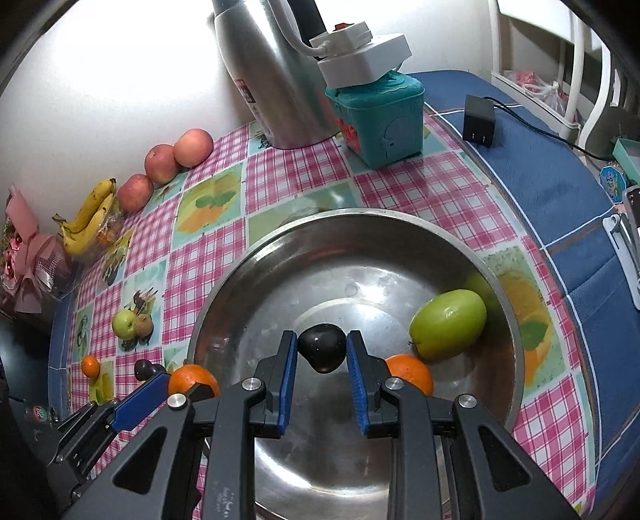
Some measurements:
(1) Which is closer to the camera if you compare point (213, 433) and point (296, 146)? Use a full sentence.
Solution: For point (213, 433) versus point (296, 146), closer to the camera is point (213, 433).
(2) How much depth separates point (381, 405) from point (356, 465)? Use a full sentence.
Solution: Point (356, 465) is more remote from the camera than point (381, 405) by 5.8 cm.
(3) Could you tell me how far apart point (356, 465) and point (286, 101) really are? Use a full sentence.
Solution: The 3D distance between point (356, 465) and point (286, 101) comes to 35.5 cm.
